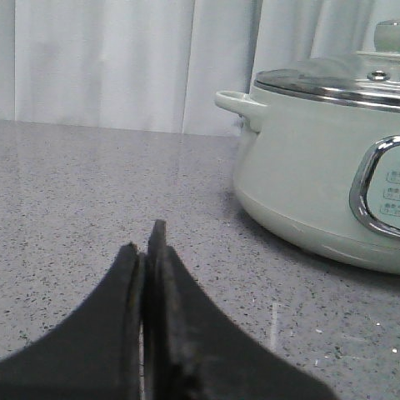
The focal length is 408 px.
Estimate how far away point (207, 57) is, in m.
0.731
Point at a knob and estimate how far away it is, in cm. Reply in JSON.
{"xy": [394, 35], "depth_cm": 35.0}
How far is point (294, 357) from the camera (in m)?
0.235
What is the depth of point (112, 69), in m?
0.743
